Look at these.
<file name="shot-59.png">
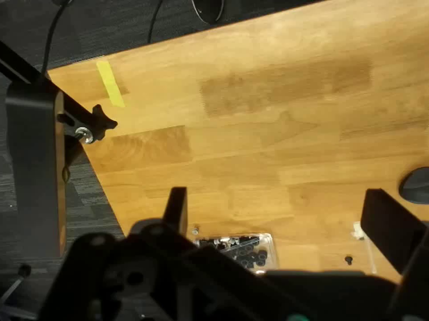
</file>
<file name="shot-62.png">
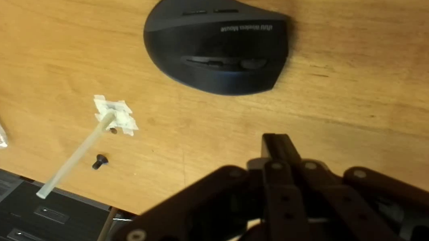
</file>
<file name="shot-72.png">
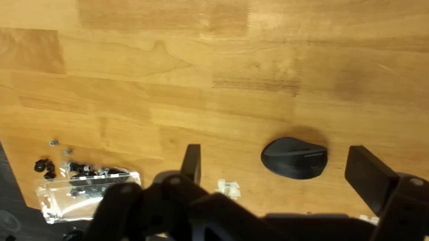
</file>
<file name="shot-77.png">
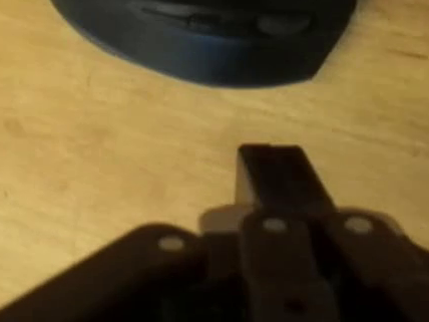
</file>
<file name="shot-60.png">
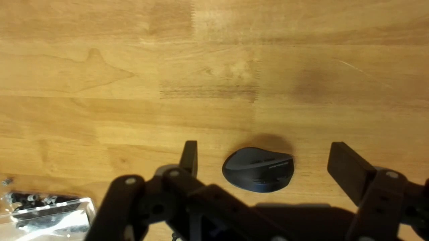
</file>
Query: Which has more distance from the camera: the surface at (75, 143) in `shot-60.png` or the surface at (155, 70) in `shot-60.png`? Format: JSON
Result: {"result": "surface at (75, 143) in `shot-60.png`"}
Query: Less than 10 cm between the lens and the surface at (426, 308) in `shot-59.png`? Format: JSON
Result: {"result": true}
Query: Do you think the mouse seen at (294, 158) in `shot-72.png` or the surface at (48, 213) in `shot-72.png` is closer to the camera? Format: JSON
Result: {"result": "mouse seen at (294, 158) in `shot-72.png`"}
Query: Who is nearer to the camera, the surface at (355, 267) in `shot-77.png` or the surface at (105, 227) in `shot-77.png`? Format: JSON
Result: {"result": "surface at (355, 267) in `shot-77.png`"}
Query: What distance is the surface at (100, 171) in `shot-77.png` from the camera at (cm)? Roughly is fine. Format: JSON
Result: {"result_cm": 32}
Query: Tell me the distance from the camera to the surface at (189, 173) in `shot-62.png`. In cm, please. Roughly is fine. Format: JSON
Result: {"result_cm": 32}
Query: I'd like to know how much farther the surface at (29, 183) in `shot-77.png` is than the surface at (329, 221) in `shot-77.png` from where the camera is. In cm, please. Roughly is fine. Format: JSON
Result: {"result_cm": 20}
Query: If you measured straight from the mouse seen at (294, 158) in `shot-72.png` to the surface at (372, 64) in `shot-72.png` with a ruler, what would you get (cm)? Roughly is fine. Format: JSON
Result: {"result_cm": 17}
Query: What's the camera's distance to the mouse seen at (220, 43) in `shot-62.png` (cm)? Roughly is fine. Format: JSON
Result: {"result_cm": 17}
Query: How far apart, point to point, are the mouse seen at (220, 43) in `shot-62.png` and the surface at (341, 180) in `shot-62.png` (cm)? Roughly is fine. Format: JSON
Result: {"result_cm": 10}
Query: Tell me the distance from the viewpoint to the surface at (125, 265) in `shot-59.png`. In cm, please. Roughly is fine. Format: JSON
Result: {"result_cm": 11}
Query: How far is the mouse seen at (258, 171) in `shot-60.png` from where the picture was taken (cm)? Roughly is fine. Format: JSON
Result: {"result_cm": 34}
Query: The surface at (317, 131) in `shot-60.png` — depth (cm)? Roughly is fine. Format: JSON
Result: {"result_cm": 34}
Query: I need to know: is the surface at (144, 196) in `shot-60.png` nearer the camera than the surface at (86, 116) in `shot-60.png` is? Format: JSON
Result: {"result": true}
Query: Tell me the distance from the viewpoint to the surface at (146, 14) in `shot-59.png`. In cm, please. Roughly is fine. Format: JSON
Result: {"result_cm": 130}
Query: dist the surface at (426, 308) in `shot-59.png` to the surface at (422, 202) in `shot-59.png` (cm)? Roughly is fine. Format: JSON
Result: {"result_cm": 58}
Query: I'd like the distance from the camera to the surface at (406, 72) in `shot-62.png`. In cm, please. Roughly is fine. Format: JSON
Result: {"result_cm": 18}
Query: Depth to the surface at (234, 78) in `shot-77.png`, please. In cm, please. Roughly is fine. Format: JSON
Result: {"result_cm": 23}
